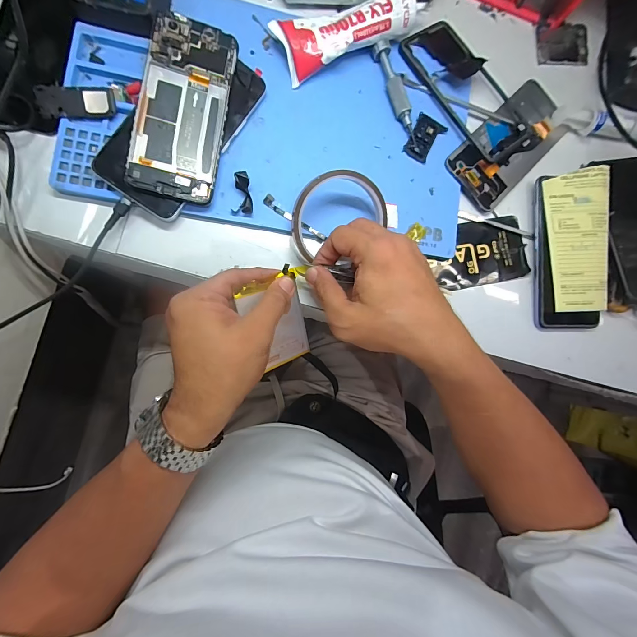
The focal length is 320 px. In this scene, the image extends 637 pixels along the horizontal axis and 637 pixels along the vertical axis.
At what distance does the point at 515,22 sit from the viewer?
37.1cm

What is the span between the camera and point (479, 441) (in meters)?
0.273

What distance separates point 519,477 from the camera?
0.889 feet

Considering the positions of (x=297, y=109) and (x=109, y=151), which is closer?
(x=109, y=151)

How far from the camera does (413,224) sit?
0.322 metres

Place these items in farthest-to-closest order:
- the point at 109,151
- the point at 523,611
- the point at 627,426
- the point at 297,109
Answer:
the point at 627,426, the point at 297,109, the point at 109,151, the point at 523,611

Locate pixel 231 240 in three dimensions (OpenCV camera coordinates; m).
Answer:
(-0.084, -0.075, 0.305)

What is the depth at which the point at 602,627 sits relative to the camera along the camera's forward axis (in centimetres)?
19.3

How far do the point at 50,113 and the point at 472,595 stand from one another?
49.7 centimetres

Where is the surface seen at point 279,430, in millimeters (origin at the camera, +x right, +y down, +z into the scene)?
(-45, 130, 369)

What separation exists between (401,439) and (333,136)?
1.301ft

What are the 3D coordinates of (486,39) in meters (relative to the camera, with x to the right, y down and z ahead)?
(0.191, -0.317, 0.361)

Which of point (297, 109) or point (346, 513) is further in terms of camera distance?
point (297, 109)

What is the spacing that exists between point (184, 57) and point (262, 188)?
12.6cm

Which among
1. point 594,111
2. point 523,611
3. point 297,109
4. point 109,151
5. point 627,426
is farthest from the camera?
point 627,426

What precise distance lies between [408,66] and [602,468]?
1487mm

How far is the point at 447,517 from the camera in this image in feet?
1.966

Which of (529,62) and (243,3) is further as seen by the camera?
(529,62)

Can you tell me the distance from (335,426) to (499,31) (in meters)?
0.520

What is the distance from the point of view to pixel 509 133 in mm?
347

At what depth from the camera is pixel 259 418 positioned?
44.7cm

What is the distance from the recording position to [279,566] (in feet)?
0.761

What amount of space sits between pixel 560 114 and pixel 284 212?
0.333 m
